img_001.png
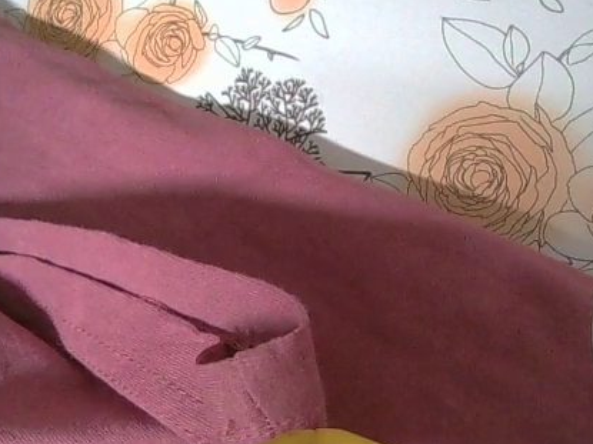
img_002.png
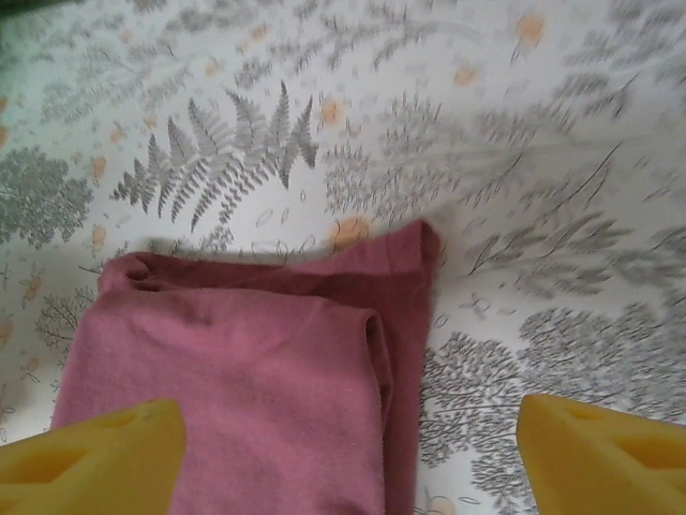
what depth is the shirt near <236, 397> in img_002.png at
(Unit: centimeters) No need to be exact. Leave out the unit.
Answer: 17
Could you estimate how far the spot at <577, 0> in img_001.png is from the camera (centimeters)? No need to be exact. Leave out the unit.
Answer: 14
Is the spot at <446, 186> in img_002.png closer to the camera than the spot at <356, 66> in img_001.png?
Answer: No
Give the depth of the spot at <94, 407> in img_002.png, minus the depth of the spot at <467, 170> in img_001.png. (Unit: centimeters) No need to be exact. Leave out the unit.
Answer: 4
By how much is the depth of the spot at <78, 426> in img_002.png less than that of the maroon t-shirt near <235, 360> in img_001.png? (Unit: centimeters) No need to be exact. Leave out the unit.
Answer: 3
